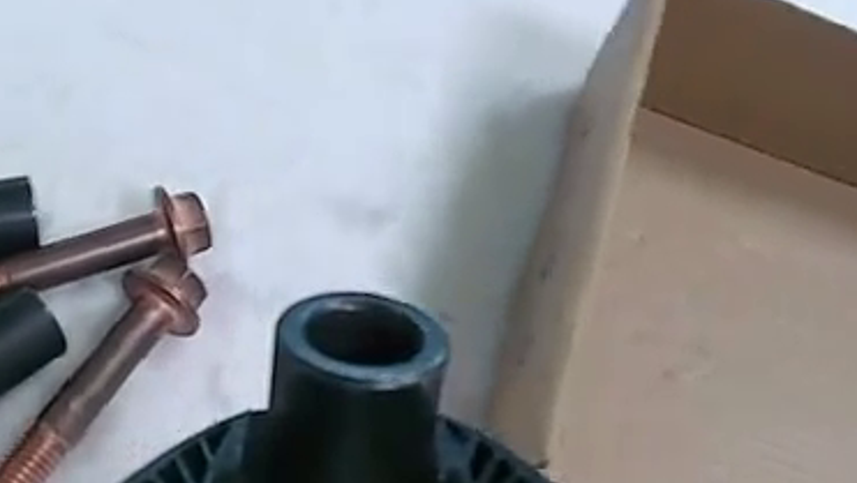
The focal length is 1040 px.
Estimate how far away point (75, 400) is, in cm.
20.7
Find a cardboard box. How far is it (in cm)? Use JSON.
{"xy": [617, 169], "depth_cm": 21.5}
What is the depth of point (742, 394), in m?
0.25
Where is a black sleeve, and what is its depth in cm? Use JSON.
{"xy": [361, 387], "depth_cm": 11.1}
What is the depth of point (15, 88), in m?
0.25
